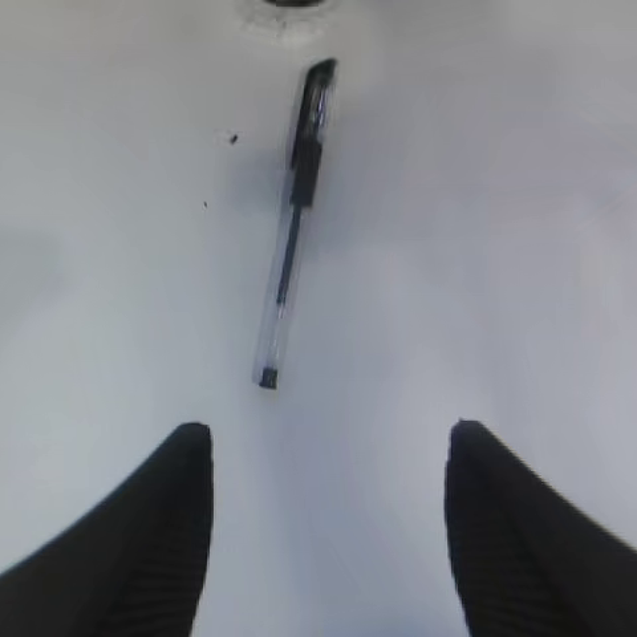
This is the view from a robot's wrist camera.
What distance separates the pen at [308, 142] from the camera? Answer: roughly 297 millimeters
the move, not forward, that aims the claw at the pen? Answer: left 8 millimeters; up 32 millimeters
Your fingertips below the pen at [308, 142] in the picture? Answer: yes
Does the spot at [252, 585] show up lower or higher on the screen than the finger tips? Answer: lower
